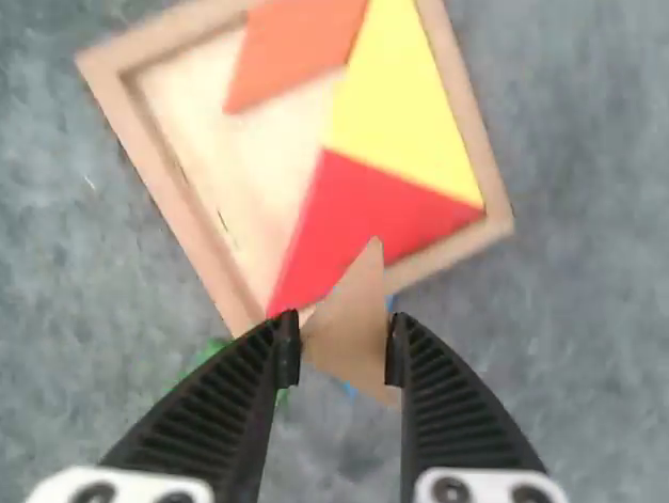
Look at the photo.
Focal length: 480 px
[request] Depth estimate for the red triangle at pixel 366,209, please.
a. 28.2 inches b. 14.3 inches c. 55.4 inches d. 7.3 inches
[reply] d.
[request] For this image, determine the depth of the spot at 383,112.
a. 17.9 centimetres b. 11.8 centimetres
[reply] a.
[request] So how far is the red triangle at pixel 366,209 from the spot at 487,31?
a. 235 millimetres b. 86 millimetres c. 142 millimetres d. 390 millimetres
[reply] b.
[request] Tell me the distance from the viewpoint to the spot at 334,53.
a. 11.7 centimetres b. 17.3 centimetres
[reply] b.
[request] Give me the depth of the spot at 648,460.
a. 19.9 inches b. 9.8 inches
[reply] b.
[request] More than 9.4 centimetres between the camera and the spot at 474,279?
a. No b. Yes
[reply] b.
